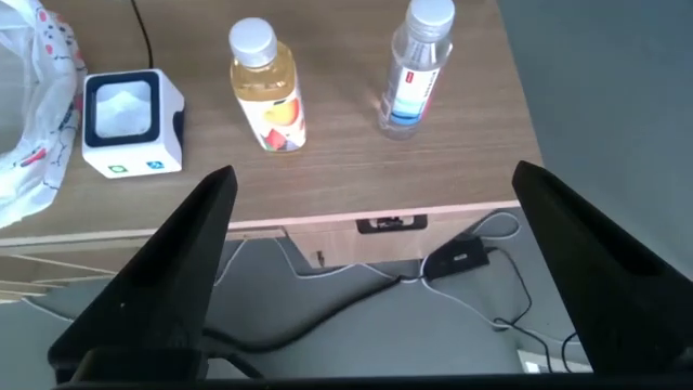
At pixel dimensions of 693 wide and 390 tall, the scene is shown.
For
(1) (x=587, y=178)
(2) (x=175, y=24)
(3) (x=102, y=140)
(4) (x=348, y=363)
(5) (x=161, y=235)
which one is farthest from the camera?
(1) (x=587, y=178)

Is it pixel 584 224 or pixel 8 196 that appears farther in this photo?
pixel 8 196

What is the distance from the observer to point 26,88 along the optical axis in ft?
1.571

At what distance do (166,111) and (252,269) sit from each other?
794 mm

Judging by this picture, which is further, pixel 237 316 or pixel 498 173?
pixel 237 316

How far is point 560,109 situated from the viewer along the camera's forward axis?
4.695 feet

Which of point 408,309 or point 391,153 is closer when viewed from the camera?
point 391,153

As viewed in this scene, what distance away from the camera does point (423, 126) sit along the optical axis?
0.484 m

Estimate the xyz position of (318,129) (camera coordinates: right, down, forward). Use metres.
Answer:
(-0.038, -0.085, 0.476)

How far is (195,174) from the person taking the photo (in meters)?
0.450

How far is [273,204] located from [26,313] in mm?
1084

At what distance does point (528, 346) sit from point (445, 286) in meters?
0.312

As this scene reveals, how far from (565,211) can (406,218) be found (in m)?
0.426

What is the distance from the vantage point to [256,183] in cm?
45.0

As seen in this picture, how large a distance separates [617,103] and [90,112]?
1.766 m

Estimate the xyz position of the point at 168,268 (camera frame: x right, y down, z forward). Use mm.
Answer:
(-40, 17, 79)

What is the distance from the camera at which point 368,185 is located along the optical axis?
45.4 centimetres

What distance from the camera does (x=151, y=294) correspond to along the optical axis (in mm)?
71

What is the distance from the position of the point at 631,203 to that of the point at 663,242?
6.50 inches

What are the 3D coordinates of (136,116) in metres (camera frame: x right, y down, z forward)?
(-0.245, -0.089, 0.408)

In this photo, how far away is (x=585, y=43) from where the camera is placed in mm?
1522

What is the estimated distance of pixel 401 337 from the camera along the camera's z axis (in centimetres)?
110.2

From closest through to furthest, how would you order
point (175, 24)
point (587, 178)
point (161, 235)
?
point (161, 235)
point (175, 24)
point (587, 178)
